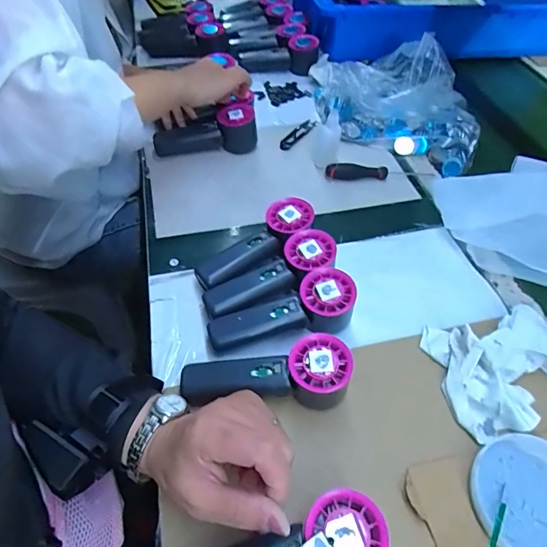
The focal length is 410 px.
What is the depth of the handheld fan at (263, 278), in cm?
45.0
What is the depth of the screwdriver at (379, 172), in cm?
60.5
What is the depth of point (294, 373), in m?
0.359
